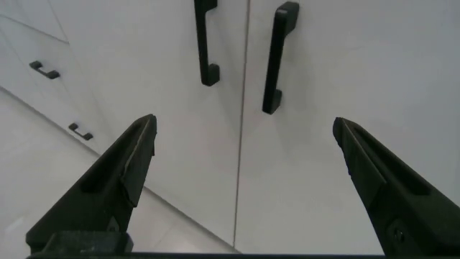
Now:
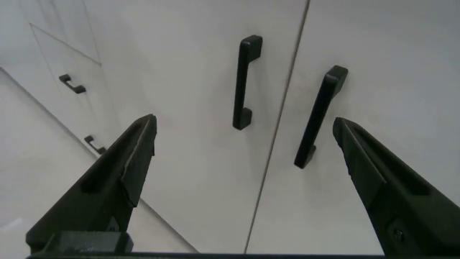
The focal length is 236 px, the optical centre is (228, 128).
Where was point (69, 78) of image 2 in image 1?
[40, 65]
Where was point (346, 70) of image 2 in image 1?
[297, 4]
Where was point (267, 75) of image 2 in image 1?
[226, 25]
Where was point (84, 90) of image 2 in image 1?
[58, 75]
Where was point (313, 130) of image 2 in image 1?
[274, 72]
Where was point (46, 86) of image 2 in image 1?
[19, 78]
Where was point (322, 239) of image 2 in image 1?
[300, 184]
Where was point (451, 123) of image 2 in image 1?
[395, 44]
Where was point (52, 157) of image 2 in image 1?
[40, 150]
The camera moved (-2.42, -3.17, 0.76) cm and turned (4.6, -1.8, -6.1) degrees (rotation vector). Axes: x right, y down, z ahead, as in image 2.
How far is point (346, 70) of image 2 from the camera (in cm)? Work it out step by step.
Same point in image 1: (297, 4)
Lens distortion: small
With the camera's turn undone = (297, 4) rotated by (-4.6, 1.8, 6.1) degrees = (314, 34)
Parallax in y = 34 − 70 = -36 px
Pixels from centre = 34 − 128 = -94 px
Depth = (focal length × move down − pixels from centre × move ahead) / parallax = (236 × (-3.17) − (-94) × 0.76) / (-36) = (-748.12 − (-71.44)) / (-36) = -676.68 / (-36) = 18.8 cm
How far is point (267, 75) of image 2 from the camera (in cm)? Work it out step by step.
Same point in image 1: (226, 25)
Lens distortion: small
With the camera's turn undone = (226, 25) rotated by (-4.6, 1.8, 6.1) degrees = (243, 47)
Parallax in y = 47 − 75 = -28 px
Pixels from centre = 47 − 128 = -81 px
Depth = (focal length × move down − pixels from centre × move ahead) / parallax = (236 × (-3.17) − (-81) × 0.76) / (-28) = (-748.12 − (-61.56)) / (-28) = -686.56 / (-28) = 24.5 cm
